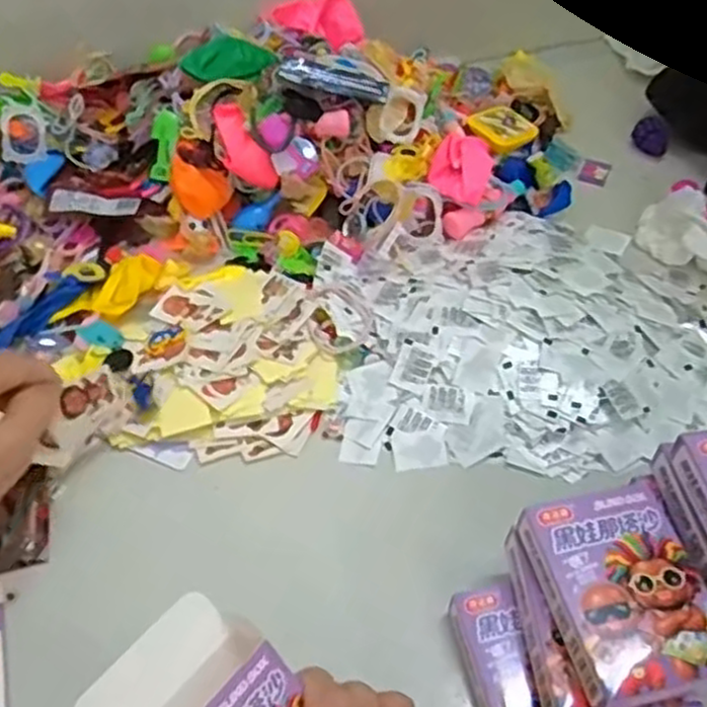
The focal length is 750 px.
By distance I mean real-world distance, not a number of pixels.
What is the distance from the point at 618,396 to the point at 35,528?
1.149 ft

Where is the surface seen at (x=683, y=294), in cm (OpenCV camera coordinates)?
(22.8, -4.1, 51.9)

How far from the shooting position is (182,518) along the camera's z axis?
44.6 cm

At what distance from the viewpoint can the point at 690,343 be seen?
0.496m

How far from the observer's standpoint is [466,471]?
45.0cm

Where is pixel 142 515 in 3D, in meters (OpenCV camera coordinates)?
(-0.125, 0.095, 0.444)

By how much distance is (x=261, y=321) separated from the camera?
498 mm

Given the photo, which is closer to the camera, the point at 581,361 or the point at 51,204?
the point at 581,361

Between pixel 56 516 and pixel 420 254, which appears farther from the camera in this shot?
pixel 420 254

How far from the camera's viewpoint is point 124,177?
59.1 centimetres

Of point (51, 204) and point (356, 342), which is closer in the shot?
point (356, 342)

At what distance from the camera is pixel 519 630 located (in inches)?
14.44

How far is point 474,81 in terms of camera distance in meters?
0.689

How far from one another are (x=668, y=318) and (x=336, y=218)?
0.809 ft

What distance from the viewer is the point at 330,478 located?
1.495ft

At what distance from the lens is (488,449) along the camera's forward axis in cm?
45.5

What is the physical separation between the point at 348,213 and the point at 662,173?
0.875ft

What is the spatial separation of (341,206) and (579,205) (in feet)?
0.714

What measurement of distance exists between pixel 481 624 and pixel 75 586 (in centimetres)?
22.4

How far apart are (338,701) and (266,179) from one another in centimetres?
36.3

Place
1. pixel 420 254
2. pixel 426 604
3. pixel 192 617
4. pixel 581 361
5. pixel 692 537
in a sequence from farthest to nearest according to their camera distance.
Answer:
pixel 420 254, pixel 581 361, pixel 426 604, pixel 692 537, pixel 192 617

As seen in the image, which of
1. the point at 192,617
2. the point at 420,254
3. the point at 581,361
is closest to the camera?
the point at 192,617

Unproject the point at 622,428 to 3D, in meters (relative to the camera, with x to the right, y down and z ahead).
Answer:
(0.162, 0.045, 0.453)
